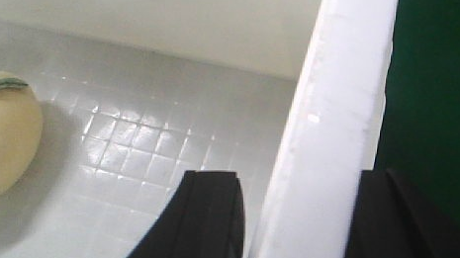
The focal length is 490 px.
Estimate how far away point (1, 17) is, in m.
0.384
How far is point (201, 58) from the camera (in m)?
0.350
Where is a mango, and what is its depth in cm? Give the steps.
Pixel: (1, 136)
Endpoints: (9, 73), (9, 188)
Span in the image = 188 − 73 = 115 px
Actual span ≈ 7.4 cm
Depth = focal length × actual span / span in the image = 490 × 7.4 / 115 = 31.5 cm
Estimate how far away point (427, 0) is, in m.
0.402
